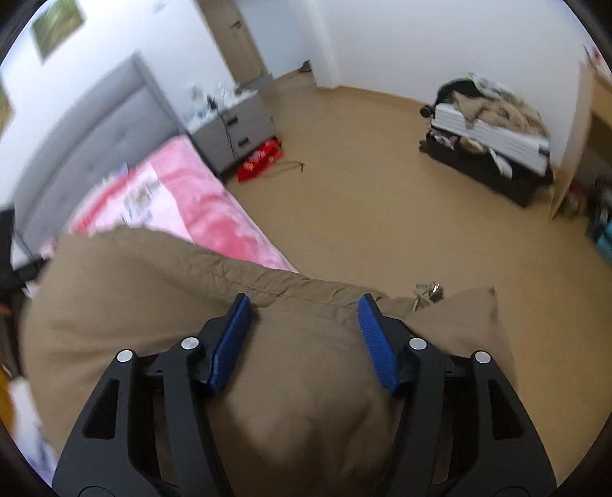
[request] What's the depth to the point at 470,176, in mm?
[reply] 938 millimeters.
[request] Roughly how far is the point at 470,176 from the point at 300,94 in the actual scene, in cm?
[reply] 193.1 centimeters.
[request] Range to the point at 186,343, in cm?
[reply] 7.3 centimeters.
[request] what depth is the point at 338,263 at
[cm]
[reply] 95.2 centimeters.
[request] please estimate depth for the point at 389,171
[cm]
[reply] 114.1 centimeters.
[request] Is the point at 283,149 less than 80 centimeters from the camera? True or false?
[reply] False.
